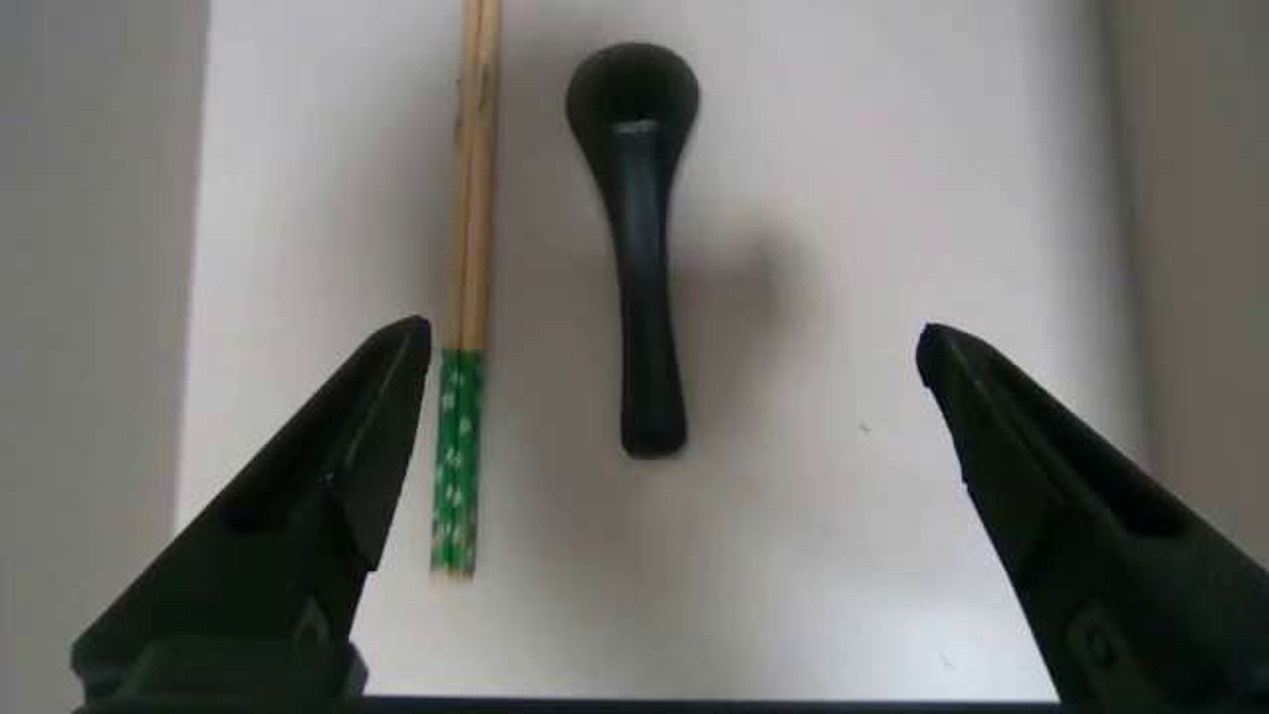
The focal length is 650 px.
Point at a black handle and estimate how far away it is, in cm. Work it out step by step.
Location: (631, 102)
Edges: (632, 44), (632, 455)
Size in the image = 455 - 44 = 411 px
Physical size ≈ 14.3 cm
Distance from the camera = focal length · physical size / size in the image = 650 · 14.3 / 411 = 22.6 cm
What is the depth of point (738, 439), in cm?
22.8
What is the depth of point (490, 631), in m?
0.221
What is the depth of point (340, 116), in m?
0.246
